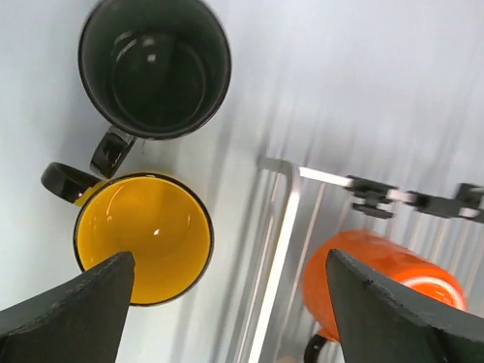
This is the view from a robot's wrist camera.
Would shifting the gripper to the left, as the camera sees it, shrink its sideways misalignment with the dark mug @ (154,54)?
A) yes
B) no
A) yes
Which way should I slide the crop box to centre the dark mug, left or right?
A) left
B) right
A) left
